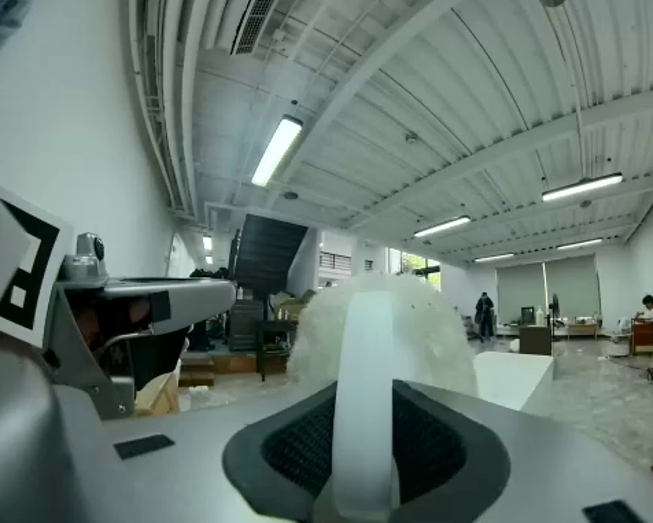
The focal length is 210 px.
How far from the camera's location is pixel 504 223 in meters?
3.058

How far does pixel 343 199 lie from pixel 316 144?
1.341m

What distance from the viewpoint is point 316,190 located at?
3.366 meters

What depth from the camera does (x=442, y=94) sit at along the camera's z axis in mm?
1408

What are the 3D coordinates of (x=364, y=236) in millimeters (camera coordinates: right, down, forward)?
(834, -565, 4609)

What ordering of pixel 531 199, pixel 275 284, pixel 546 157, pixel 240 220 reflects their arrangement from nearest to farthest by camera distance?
pixel 546 157, pixel 531 199, pixel 240 220, pixel 275 284

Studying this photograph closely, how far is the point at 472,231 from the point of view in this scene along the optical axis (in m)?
3.968

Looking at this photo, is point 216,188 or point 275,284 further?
point 275,284

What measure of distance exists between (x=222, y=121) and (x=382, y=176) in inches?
82.44

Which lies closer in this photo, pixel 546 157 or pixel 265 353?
pixel 546 157

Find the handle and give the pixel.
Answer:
(365, 404)

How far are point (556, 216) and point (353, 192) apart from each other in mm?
4096

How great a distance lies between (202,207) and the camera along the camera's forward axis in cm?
385.6

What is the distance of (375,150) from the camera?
2.315m

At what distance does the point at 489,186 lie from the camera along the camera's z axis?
246.2 cm

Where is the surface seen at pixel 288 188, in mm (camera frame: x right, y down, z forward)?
(-557, -1040, 2978)

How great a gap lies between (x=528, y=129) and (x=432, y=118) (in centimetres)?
108.8

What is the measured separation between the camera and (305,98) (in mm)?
1713
